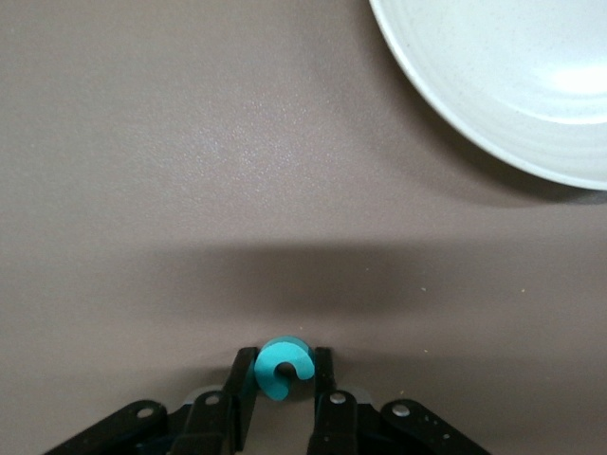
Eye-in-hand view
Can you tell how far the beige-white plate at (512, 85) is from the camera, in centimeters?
The beige-white plate at (512, 85) is at a depth of 15.0 cm.
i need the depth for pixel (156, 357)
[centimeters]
Seen from the camera, pixel (156, 357) lies at a depth of 15.8 cm.
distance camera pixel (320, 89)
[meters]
From the lens, pixel (320, 89) is about 0.154 m away.
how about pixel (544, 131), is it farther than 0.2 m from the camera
no
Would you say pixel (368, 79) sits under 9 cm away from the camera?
no
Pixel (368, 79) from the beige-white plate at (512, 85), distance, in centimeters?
The estimated distance from the beige-white plate at (512, 85) to pixel (368, 79) is 5.9 cm.
